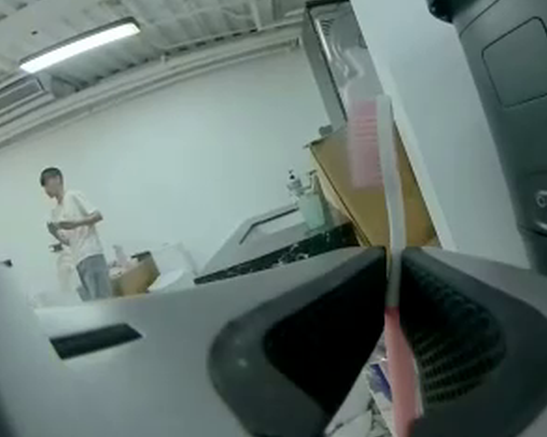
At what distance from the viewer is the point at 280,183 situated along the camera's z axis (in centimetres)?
339.9

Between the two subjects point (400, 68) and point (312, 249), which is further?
point (312, 249)

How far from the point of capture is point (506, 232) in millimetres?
631

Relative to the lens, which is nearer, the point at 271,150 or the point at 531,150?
the point at 531,150

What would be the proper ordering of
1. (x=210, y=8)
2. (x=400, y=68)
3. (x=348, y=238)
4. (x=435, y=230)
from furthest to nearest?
1. (x=210, y=8)
2. (x=348, y=238)
3. (x=435, y=230)
4. (x=400, y=68)

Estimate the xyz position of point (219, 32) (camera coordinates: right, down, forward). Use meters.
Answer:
(-0.796, -2.072, 3.011)

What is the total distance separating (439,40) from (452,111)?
8.31 inches

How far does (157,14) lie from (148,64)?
75.3cm

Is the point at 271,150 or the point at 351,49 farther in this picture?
the point at 271,150

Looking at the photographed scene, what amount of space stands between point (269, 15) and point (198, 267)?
2870 mm

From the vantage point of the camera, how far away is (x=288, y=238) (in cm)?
101.4

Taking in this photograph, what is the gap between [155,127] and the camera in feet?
11.113

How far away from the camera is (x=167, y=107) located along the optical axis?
10.967 feet

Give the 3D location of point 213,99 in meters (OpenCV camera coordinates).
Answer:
(-0.767, -1.319, 3.288)

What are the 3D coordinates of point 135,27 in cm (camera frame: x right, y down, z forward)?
(-125.0, -138.3, 203.4)

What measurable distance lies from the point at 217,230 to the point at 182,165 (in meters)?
0.830

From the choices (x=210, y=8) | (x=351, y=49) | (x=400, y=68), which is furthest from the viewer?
(x=210, y=8)

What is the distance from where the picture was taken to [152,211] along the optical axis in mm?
3533

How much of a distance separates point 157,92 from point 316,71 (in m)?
2.366

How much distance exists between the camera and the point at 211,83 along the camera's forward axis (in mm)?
3256

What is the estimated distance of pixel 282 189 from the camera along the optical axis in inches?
134.31

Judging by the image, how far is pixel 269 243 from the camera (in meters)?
1.031

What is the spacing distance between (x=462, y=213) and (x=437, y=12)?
51.7 cm
